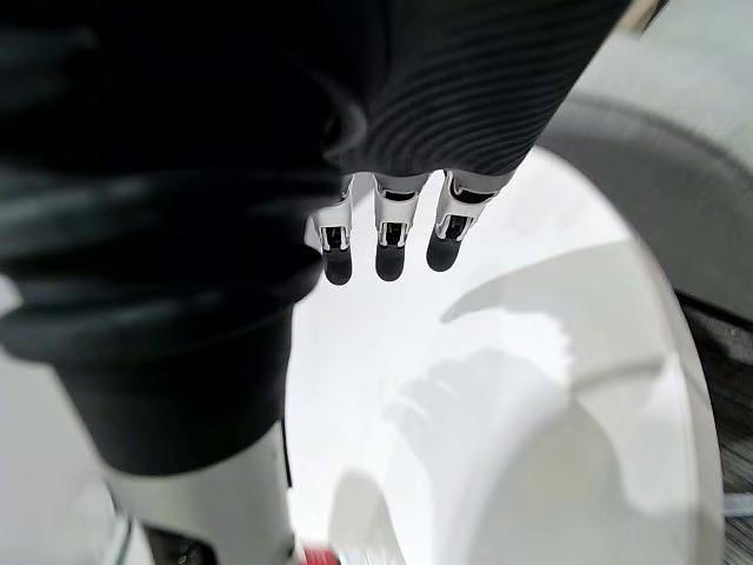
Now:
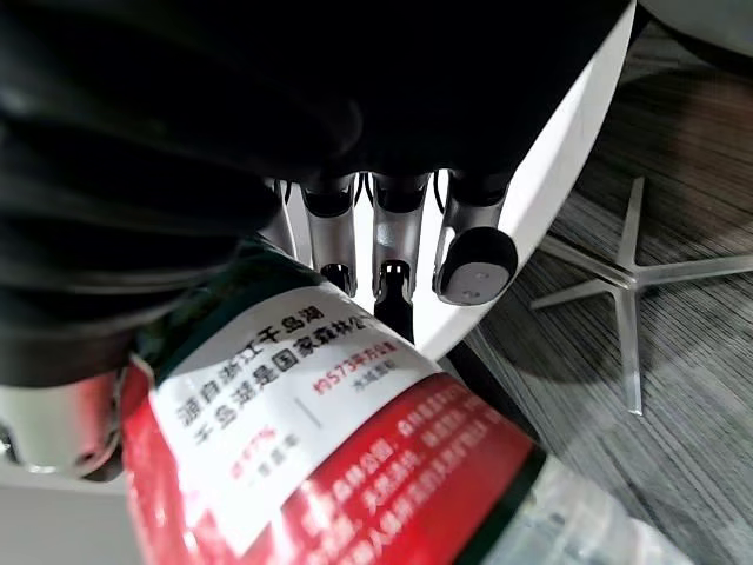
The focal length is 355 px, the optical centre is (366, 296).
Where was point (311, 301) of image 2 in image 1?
moved
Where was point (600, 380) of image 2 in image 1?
out of view
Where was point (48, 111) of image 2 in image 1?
moved
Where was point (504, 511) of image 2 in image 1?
moved
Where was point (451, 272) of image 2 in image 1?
moved
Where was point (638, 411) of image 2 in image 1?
out of view
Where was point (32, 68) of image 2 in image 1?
moved
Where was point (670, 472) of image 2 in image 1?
out of view
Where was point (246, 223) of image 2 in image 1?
on the gripper
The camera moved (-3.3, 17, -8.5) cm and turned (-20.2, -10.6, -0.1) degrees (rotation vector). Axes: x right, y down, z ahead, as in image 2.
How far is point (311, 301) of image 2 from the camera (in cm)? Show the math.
Match in image 1: it moved, so can't triangulate
Depth by eye ~ 7.3 cm
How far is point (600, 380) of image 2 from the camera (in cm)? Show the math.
Match in image 1: out of view, so can't triangulate
Depth by eye ~ 67.3 cm
